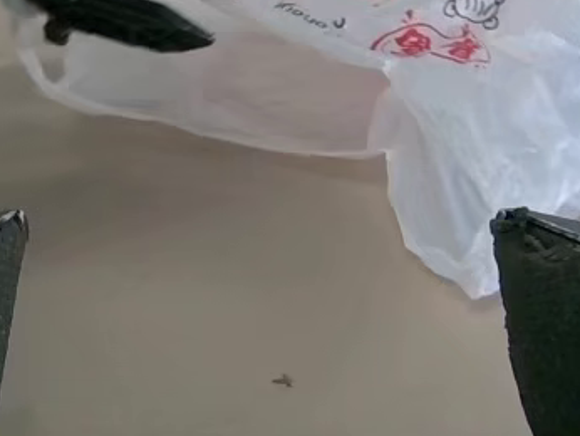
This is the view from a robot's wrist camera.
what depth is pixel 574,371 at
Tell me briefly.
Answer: Relative to the camera, pixel 574,371 sits at a depth of 0.084 m.
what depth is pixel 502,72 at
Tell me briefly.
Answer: Relative to the camera, pixel 502,72 sits at a depth of 0.348 m.
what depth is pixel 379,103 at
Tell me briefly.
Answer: Relative to the camera, pixel 379,103 sits at a depth of 0.367 m.
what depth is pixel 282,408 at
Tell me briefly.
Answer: Relative to the camera, pixel 282,408 sits at a depth of 0.267 m.
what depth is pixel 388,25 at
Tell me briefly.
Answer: Relative to the camera, pixel 388,25 sits at a depth of 0.373 m.
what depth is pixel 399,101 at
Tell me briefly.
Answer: Relative to the camera, pixel 399,101 sits at a depth of 0.355 m.
